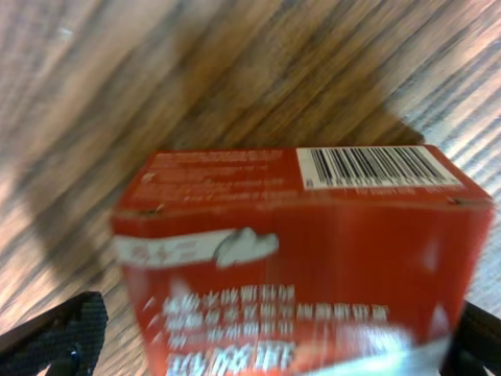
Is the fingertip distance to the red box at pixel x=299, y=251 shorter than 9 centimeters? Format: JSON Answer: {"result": true}
